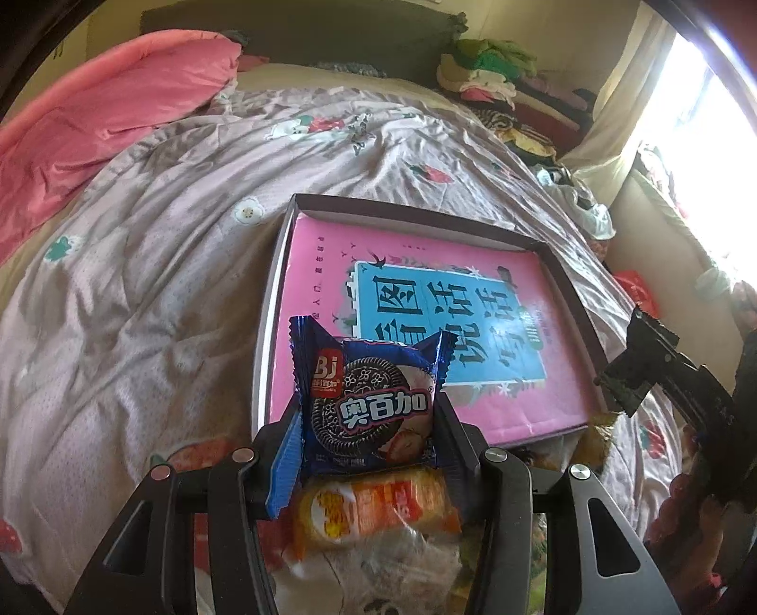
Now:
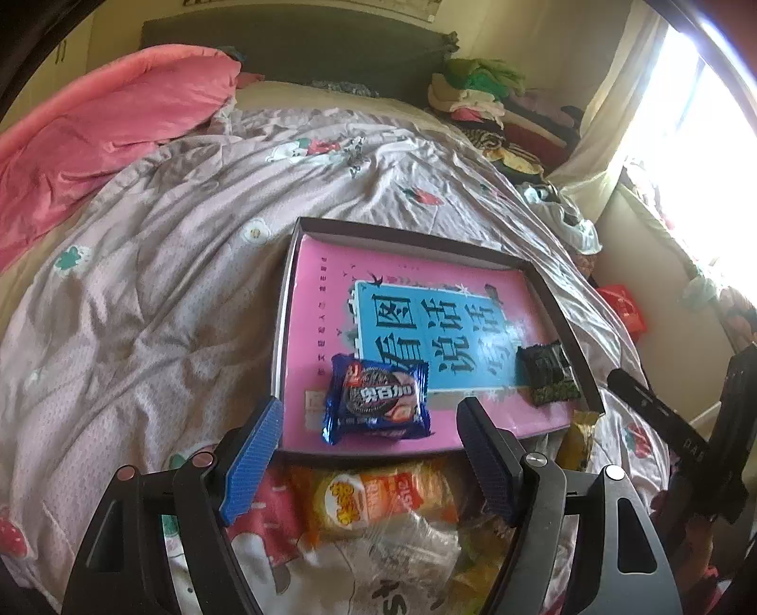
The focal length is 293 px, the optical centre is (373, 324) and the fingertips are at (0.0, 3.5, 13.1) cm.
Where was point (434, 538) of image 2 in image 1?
[432, 555]
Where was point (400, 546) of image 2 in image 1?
[393, 565]
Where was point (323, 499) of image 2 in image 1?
[310, 510]
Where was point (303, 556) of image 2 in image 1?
[289, 567]
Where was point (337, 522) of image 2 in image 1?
[324, 534]
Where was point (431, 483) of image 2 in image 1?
[432, 492]
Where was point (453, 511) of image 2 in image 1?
[455, 522]
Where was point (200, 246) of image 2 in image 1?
[189, 227]
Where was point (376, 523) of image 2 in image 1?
[368, 537]
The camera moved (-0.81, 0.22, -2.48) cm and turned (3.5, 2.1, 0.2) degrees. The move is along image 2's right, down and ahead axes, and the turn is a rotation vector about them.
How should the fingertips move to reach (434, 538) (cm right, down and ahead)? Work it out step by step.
Same point in image 1: (432, 555)
Lens distortion: too large to triangulate
Depth ≈ 12.8 cm
Right of the camera ≈ 3.4 cm
Down from the camera ≈ 11.9 cm
From the fingertips = (right, down, depth) − fingertips = (3.4, 11.9, 12.8) − (0.0, 3.5, 13.1) = (3.4, 8.4, -0.3) cm
Between the fingers? no
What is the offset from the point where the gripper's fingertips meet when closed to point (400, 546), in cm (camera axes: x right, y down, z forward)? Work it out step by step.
Same point in image 1: (393, 565)
Lens distortion: too large to triangulate
Depth ≈ 12.1 cm
Right of the camera ≈ 1.4 cm
Down from the camera ≈ 11.7 cm
From the fingertips = (right, down, depth) − fingertips = (1.4, 11.7, 12.1) − (0.0, 3.5, 13.1) = (1.4, 8.2, -1.0) cm
Between the fingers? no
